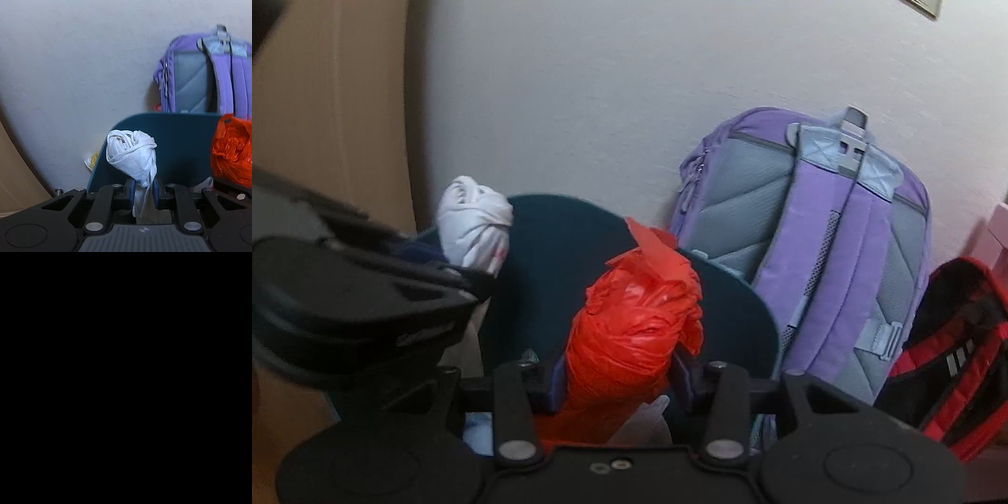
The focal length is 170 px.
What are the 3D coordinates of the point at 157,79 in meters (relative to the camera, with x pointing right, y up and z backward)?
(0.075, 0.114, -0.393)

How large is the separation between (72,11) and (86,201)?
435 mm

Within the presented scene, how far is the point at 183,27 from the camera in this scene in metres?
0.382

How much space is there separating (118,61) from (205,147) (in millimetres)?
316

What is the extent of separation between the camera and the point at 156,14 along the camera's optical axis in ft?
1.183

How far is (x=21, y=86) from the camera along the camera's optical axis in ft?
1.450

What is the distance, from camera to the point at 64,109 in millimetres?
509

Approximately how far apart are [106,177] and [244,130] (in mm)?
157

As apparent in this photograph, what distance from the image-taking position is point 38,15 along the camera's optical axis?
33.1 centimetres

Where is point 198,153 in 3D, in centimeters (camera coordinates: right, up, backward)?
(12.5, -4.7, -27.0)

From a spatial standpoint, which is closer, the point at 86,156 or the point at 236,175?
the point at 236,175

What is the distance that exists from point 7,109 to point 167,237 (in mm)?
613

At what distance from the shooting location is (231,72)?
13.36 inches

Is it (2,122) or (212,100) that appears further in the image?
(2,122)

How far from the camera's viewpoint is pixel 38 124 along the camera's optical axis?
1.742ft

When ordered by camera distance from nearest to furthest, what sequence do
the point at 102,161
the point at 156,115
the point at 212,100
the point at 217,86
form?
1. the point at 102,161
2. the point at 156,115
3. the point at 217,86
4. the point at 212,100

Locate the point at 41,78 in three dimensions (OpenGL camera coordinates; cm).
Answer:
(-25.1, 14.2, -43.9)

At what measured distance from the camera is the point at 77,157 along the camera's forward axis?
632mm

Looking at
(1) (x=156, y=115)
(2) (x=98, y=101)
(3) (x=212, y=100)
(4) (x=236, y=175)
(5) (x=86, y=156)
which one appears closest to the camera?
(4) (x=236, y=175)

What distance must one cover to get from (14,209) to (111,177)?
0.665 meters

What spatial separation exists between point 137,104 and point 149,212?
1.334 feet

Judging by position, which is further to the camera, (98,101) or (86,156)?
(86,156)

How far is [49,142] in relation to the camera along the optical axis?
58.1 cm
